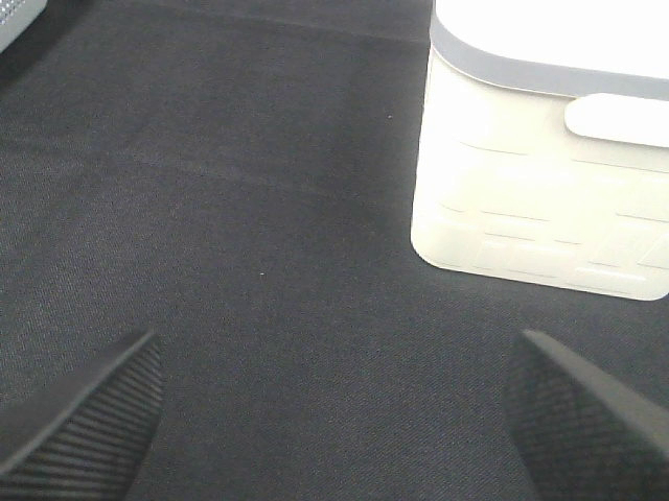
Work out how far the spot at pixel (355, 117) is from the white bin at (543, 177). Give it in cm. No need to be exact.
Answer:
I'd say 27cm.
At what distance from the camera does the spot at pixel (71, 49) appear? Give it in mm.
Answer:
I'd estimate 608mm.
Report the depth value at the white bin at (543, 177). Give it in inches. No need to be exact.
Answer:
Maybe 13in.
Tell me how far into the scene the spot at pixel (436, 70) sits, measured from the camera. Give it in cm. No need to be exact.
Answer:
Roughly 30cm from the viewpoint.
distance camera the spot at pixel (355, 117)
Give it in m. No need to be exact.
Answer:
About 0.56m.
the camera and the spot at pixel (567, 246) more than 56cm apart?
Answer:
no
